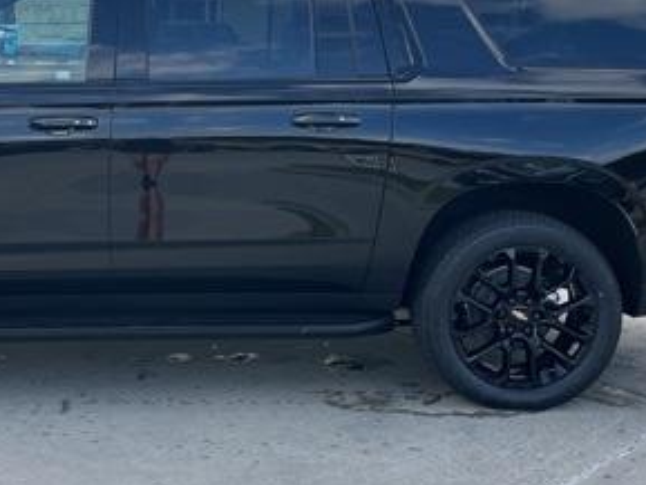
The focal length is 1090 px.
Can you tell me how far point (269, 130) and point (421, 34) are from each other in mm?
779

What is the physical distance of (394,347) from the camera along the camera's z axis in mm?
5697

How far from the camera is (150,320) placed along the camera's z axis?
4453 mm

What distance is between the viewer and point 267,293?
4561 mm

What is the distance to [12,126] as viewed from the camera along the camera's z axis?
4170 mm

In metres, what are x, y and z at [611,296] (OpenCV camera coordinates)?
(1.18, 0.21, 4.76)

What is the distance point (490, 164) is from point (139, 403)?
178 centimetres

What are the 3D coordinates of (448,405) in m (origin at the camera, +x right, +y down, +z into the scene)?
(0.52, 0.69, 4.86)

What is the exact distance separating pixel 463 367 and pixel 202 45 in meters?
1.74

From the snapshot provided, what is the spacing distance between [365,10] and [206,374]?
1833 millimetres

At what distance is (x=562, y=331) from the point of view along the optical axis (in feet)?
15.9

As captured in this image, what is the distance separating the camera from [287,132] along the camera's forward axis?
14.3ft

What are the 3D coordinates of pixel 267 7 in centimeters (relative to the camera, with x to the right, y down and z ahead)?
(-23, -97, 444)

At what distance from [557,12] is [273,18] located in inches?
47.8

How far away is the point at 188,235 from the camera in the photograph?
437 cm

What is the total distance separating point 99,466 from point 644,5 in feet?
9.66

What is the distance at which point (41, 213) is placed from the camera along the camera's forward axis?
167 inches

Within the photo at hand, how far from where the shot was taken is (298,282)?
4.56 m
